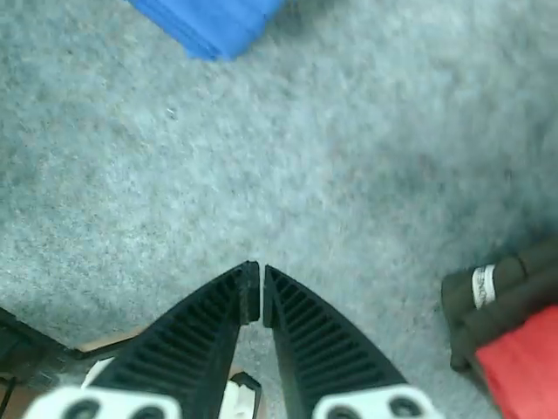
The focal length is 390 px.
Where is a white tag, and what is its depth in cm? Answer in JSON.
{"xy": [483, 275], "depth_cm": 19.3}
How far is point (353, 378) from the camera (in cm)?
8.5
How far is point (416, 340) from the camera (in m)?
0.231
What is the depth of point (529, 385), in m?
0.150
